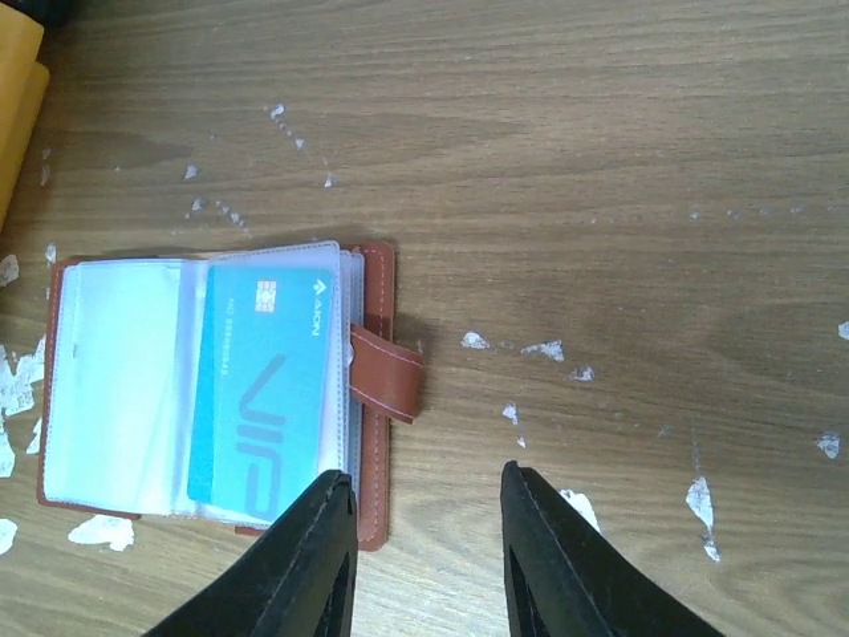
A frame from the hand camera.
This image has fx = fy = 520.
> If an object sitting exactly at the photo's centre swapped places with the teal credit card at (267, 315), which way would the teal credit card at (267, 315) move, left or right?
Right.
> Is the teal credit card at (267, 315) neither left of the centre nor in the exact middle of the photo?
No.
